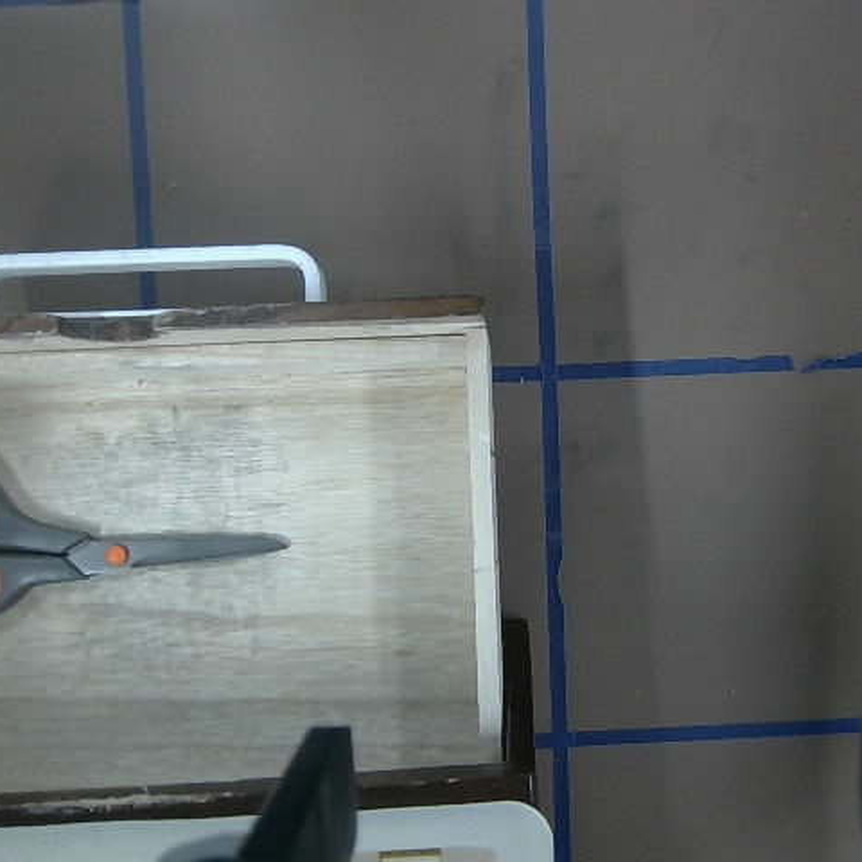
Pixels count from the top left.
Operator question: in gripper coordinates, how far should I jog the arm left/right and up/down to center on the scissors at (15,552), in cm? Left by 26.6 centimetres, down by 2.4 centimetres
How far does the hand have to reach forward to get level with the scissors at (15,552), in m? About 0.236 metres
